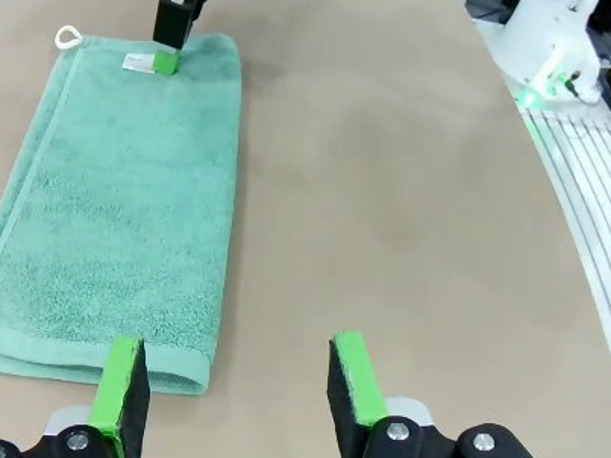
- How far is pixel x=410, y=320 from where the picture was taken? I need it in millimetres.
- Maybe 391 mm.
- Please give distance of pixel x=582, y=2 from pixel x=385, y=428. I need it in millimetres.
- My estimate is 822 mm.
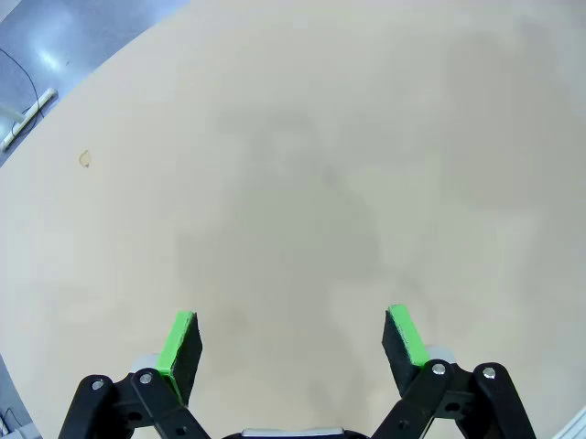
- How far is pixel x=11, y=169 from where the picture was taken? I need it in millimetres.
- Maybe 303 mm.
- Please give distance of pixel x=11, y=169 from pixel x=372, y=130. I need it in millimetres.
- My estimate is 418 mm.
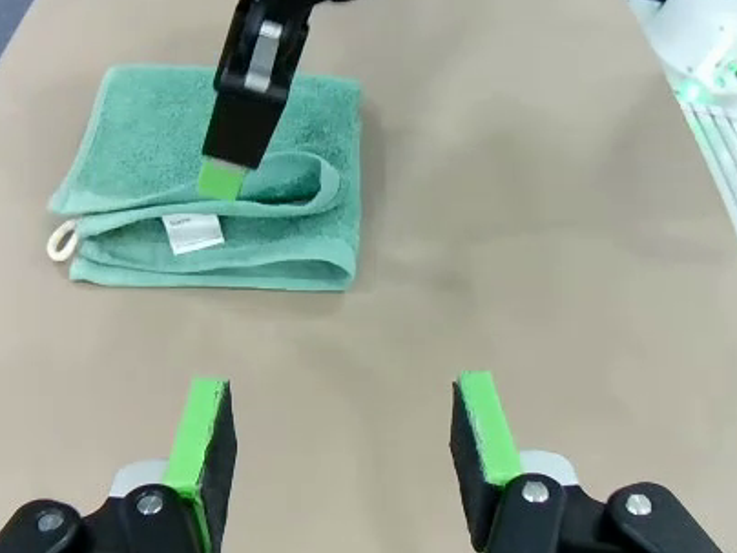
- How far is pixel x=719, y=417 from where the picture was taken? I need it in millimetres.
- Maybe 377 mm.
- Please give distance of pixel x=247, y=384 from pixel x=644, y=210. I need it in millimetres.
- My estimate is 315 mm.
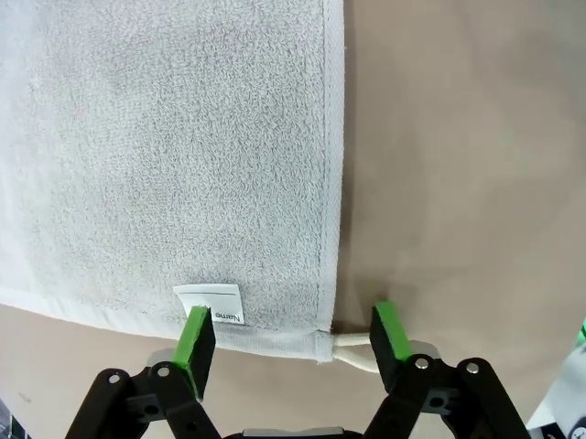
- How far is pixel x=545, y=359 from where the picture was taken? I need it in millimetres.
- Maybe 152 mm.
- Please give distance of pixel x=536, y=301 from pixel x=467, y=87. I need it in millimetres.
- My estimate is 115 mm.
